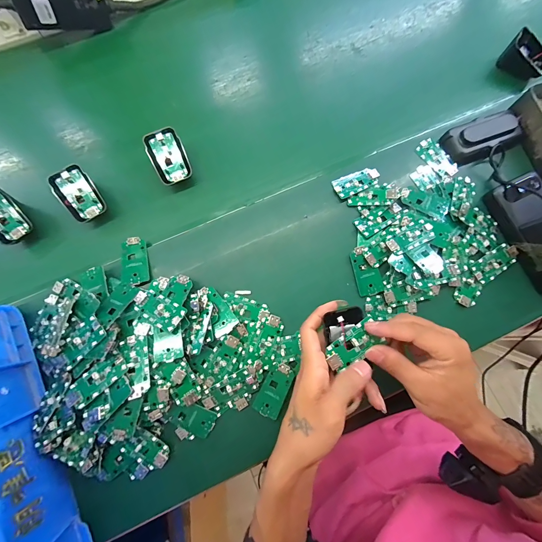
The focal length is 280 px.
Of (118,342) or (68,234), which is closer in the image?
(118,342)

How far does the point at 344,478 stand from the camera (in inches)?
14.69

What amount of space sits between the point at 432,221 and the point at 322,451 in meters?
0.303

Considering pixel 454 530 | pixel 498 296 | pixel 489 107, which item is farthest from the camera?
pixel 489 107

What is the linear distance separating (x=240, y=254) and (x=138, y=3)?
0.474 meters

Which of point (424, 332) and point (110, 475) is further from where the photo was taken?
point (110, 475)

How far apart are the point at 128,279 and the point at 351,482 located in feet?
1.275

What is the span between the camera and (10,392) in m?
0.351

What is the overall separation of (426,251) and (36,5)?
631mm

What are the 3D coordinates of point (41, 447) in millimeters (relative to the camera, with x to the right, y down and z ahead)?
(-241, 186, 319)

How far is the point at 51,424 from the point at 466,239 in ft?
1.740

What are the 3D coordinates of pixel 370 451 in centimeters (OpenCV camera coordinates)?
(13.8, 24.8, 38.2)

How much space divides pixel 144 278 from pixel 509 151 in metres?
0.560

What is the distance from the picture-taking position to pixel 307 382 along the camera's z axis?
10.16 inches

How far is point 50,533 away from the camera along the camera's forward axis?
29.3cm

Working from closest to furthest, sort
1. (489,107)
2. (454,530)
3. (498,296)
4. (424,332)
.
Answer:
(424,332), (454,530), (498,296), (489,107)

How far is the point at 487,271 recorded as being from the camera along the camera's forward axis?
0.353 metres

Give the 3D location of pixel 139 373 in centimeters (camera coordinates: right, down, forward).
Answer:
(-13.9, 11.0, 31.4)

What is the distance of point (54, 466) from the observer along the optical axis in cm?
33.0

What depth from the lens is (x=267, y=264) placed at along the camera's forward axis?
37.1cm

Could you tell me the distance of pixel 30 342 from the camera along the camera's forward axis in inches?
14.10

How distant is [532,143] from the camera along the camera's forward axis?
370 millimetres

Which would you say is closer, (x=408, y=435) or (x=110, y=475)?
(x=110, y=475)
